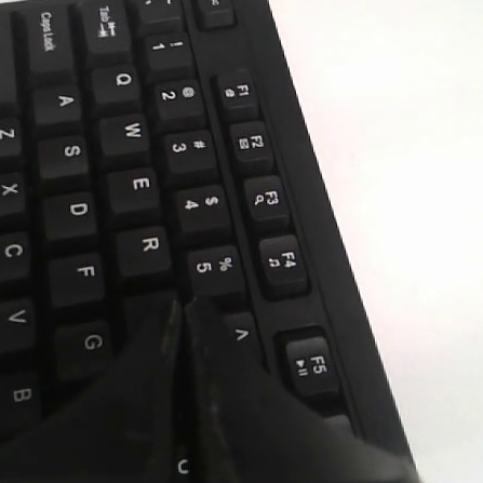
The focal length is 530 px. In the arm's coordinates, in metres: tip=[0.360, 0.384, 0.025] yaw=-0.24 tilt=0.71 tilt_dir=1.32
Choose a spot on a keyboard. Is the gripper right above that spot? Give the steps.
Keyboard: pixel (47, 196)
Spot straight below the gripper: (178, 373)
Error right in the picture: about -0.039 m
Error up in the picture: about 0.049 m
Picture right, in the arm's axes = (cos(yaw), sin(yaw)) = (cos(-0.24), sin(-0.24)) = (0.971, -0.238)
Picture up, in the arm's axes = (-sin(yaw), cos(yaw)) = (0.238, 0.971)
Move = error right * picture right + error up * picture up = -0.039 * (0.971, -0.238) + 0.049 * (0.238, 0.971) = (-0.026, 0.057) m
New position = tip + move = (0.360, 0.384) + (-0.026, 0.057) = (0.334, 0.441) m
Length of the move = sqrt((-0.026)^2 + 0.057^2) = 0.063 m
Lined up (within 0.02 m)? 0.063 >= 0.02, so no
